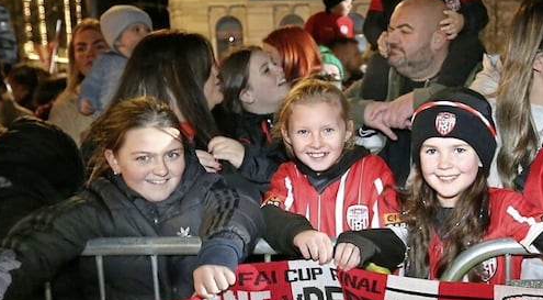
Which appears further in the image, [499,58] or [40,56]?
[40,56]

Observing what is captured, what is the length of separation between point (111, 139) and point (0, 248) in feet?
2.18

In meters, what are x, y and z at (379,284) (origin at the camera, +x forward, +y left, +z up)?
(2.40, -0.39, -0.48)

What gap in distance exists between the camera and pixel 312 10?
1297 inches

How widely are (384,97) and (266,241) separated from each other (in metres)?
1.88

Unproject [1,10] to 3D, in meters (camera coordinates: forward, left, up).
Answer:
(7.20, 2.96, 1.53)

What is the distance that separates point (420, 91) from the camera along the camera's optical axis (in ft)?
11.6

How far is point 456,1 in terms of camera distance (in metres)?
4.55

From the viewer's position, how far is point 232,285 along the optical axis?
2411mm

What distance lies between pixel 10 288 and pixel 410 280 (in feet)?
4.78

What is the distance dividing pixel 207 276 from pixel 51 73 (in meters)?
10.3

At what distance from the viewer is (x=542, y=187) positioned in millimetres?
2845

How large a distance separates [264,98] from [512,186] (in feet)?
5.32

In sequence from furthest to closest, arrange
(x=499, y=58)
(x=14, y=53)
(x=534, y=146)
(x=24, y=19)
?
(x=24, y=19) → (x=14, y=53) → (x=499, y=58) → (x=534, y=146)

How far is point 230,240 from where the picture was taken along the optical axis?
8.09 ft

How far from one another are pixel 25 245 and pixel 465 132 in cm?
177

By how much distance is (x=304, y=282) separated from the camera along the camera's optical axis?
248 centimetres

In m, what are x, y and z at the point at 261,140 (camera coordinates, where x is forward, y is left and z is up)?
(3.95, 0.06, 0.06)

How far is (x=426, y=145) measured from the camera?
2730mm

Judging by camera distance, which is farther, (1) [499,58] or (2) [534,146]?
(1) [499,58]

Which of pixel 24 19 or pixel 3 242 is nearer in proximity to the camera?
pixel 3 242

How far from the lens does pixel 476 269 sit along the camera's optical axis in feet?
8.77

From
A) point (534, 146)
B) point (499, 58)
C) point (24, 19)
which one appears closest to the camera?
point (534, 146)
